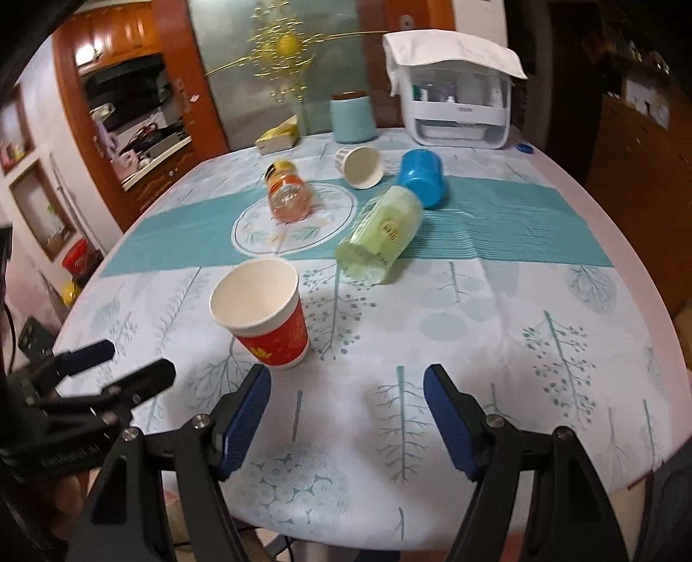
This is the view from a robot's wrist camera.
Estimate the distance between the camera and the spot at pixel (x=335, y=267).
About 11.8 inches
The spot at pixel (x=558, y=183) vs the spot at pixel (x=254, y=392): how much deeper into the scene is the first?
About 11.4 inches
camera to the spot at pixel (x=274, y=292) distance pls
About 7.6 inches
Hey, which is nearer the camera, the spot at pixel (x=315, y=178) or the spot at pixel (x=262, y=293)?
The spot at pixel (x=262, y=293)
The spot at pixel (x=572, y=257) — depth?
About 10.1 inches
